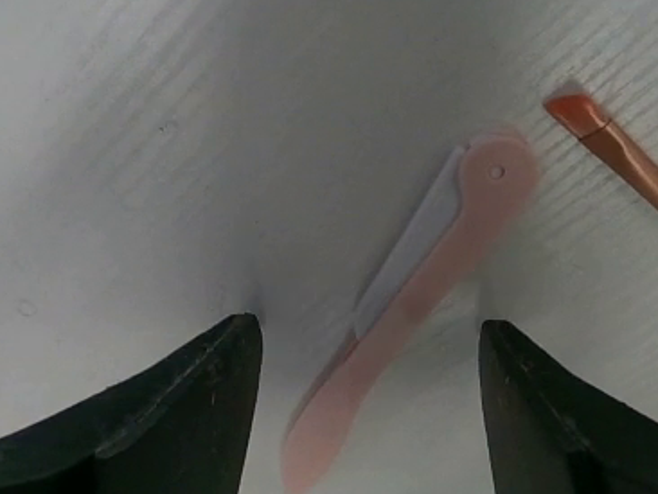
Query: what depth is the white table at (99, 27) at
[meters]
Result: around 0.124 meters
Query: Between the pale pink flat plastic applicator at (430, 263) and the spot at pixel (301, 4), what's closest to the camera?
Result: the spot at pixel (301, 4)
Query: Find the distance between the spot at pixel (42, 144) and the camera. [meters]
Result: around 0.135 meters
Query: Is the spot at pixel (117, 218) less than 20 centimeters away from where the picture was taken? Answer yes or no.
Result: yes
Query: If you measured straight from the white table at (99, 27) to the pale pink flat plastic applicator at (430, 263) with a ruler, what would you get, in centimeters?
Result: around 7.4 centimeters
